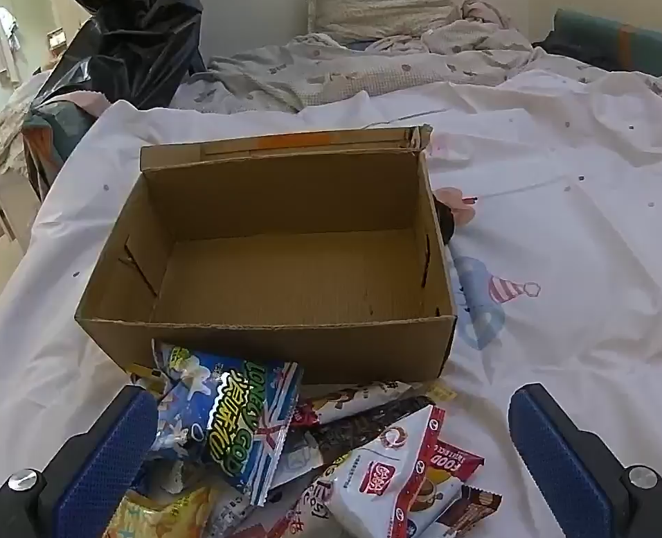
The spot at pixel (454, 246) to the spot at pixel (373, 225), how far in mm?
=> About 94mm.
please estimate depth for the spot at pixel (307, 59)
I need it in mm.
=> About 1269mm.
Tell me the distance from the viewpoint to the spot at pixel (327, 375). I need it in mm.
=> About 317mm.
